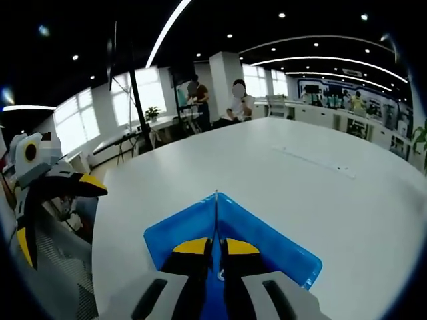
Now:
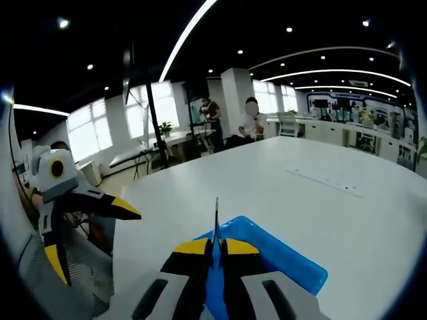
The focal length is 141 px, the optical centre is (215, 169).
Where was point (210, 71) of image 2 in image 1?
[198, 54]
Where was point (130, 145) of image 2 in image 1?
[117, 132]
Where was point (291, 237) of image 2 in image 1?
[279, 218]
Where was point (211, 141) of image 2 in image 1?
[198, 124]
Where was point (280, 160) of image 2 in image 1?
[267, 139]
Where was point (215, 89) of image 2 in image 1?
[203, 72]
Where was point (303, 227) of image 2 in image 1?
[291, 207]
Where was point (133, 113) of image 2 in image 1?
[120, 101]
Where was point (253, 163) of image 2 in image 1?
[238, 142]
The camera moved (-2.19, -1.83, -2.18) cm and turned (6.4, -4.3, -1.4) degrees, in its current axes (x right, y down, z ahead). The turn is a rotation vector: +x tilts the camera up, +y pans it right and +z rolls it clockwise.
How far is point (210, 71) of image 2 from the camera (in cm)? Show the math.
In image 1: (198, 54)
Lens distortion: too large to triangulate
Depth ≈ 357.7 cm
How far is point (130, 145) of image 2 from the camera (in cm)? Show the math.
In image 1: (117, 132)
Lens distortion: too large to triangulate
Depth ≈ 360.4 cm
